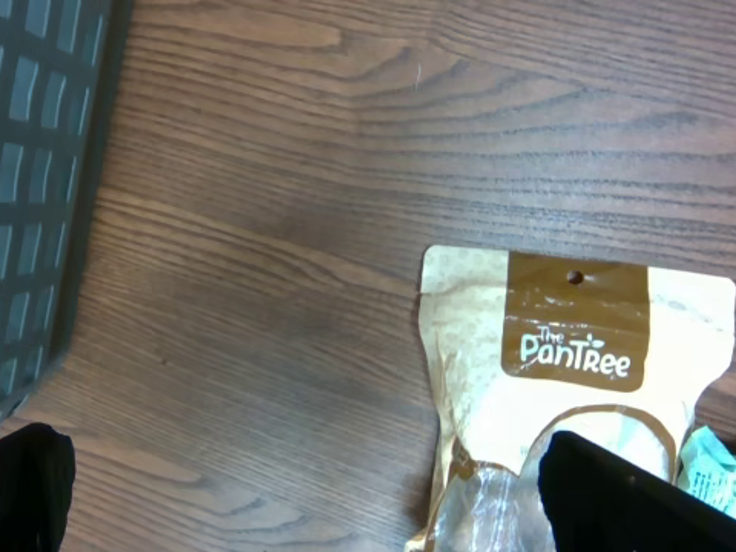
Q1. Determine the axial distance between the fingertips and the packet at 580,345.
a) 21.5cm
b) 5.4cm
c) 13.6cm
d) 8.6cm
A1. c

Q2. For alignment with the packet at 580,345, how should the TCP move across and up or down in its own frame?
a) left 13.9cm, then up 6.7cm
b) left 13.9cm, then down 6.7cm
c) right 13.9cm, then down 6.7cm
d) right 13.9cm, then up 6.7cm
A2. c

